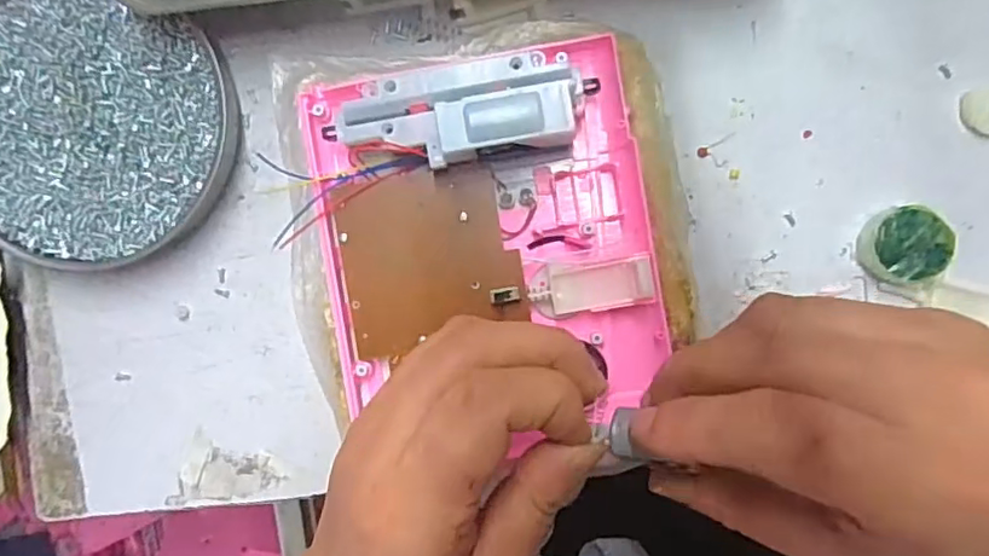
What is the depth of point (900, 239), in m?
0.289
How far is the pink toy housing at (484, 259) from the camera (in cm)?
27.2
